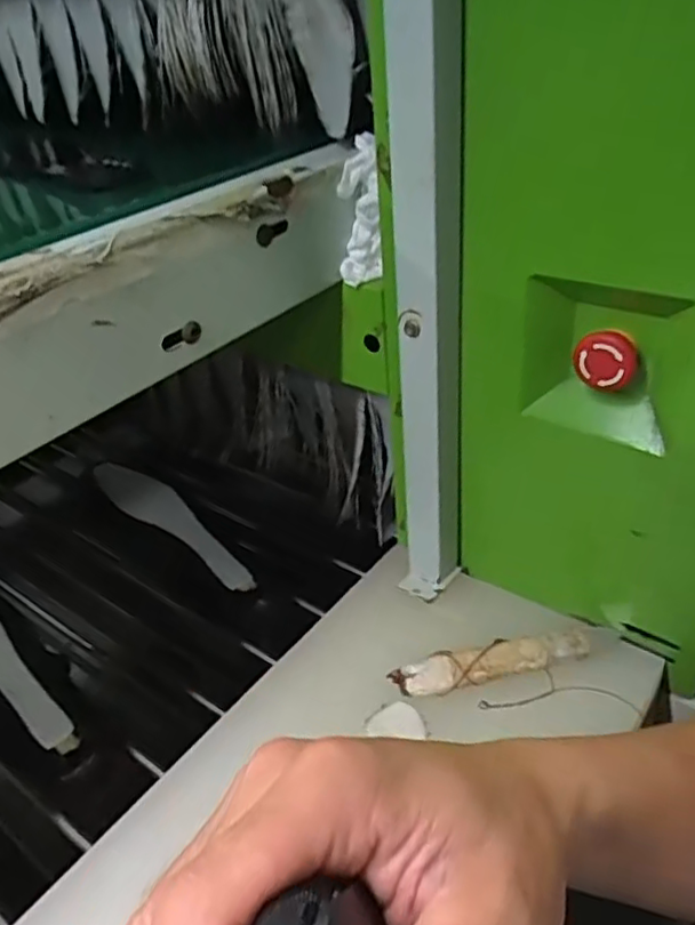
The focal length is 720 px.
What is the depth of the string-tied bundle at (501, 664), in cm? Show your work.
Edges: (394, 684), (588, 635)
Physical size ~ 14.6 cm
Size in the image = sqrt((588 - 394)**2 + (684 - 635)**2) = 200 px
Depth = focal length * physical size / size in the image = 720 * 14.6 / 200 = 52.6 cm
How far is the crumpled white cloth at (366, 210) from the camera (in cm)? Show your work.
Edges: (355, 137), (362, 285)
Physical size ~ 10.4 cm
Size in the image = sqrt((362 - 355)**2 + (285 - 137)**2) = 148 px
Depth = focal length * physical size / size in the image = 720 * 10.4 / 148 = 50.6 cm
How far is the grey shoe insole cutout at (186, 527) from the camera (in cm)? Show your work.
Edges: (94, 467), (256, 584)
Physical size ~ 19.3 cm
Size in the image = sqrt((256 - 94)**2 + (584 - 467)**2) = 200 px
Depth = focal length * physical size / size in the image = 720 * 19.3 / 200 = 69.5 cm
